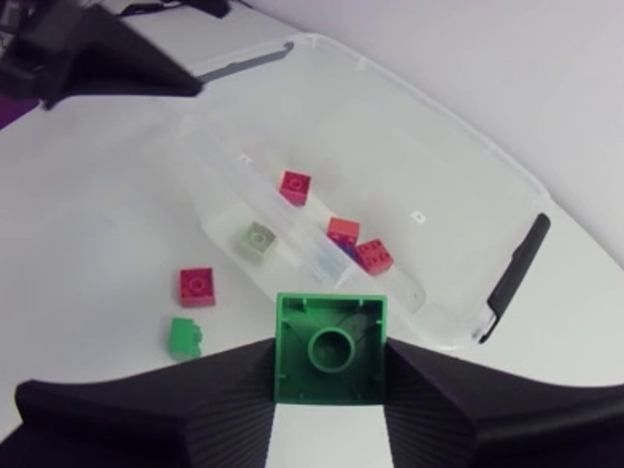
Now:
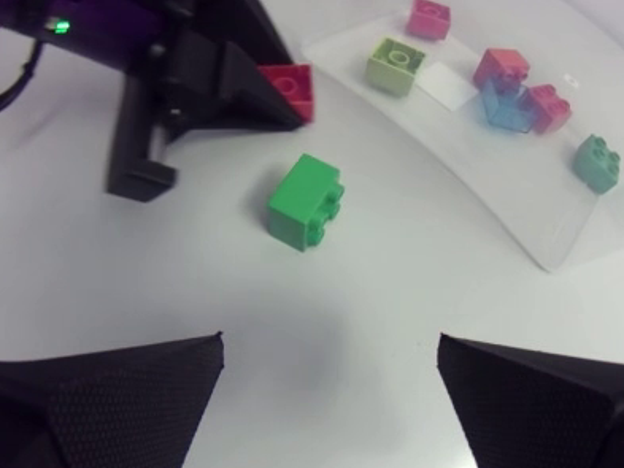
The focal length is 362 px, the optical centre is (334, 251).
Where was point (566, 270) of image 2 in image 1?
hidden
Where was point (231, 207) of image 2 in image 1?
[155, 340]
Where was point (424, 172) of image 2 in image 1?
[267, 318]
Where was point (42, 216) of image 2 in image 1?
[45, 331]
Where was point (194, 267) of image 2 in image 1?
[136, 373]
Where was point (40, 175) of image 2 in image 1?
[40, 302]
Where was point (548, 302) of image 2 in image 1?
hidden
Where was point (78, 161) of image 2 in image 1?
[65, 298]
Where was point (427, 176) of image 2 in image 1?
[269, 321]
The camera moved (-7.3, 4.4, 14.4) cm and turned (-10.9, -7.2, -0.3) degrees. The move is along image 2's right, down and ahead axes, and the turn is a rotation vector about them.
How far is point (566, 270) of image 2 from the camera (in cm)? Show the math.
Match in image 1: hidden, so can't triangulate
Estimated depth ≈ 18.7 cm
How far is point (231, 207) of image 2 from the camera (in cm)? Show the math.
Match in image 1: (155, 340)
Lens distortion: too large to triangulate
Estimated depth ≈ 17.9 cm
